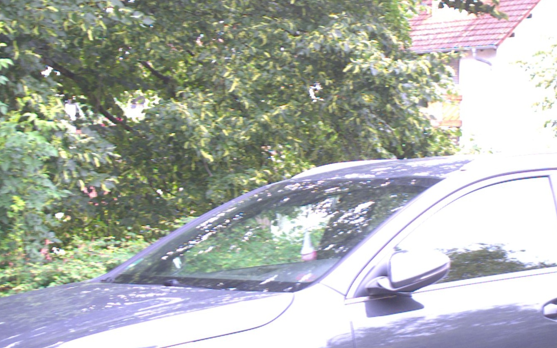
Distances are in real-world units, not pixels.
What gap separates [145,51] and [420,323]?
5.30m

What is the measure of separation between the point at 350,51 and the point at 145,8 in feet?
4.83

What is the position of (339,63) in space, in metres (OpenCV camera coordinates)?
(0.42, -0.74, 9.70)

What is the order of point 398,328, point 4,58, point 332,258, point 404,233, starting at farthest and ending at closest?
point 4,58, point 332,258, point 404,233, point 398,328

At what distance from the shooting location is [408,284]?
4.69 metres

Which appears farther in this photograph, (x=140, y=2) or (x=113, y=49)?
(x=140, y=2)

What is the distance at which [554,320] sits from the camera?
16.5 ft

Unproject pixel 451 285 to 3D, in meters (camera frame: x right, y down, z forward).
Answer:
(0.57, 0.36, 4.73)

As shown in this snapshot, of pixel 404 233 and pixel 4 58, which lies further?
pixel 4 58

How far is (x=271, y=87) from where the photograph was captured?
9.59 metres

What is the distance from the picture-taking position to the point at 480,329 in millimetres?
4857

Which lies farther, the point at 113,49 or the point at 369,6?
the point at 369,6

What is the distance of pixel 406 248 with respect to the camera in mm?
4836

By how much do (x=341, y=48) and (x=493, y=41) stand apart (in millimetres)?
38515

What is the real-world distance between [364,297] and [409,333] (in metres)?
0.19

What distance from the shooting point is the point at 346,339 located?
457cm

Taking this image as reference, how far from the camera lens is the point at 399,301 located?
4.64 metres

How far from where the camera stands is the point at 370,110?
30.4 feet

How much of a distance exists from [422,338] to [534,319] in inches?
20.8

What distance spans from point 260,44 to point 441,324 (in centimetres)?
523

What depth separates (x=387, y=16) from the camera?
1051 cm

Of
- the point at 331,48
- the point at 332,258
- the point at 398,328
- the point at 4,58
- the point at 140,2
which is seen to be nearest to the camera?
the point at 398,328

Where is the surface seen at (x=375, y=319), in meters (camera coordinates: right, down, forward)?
(0.31, 0.47, 4.68)
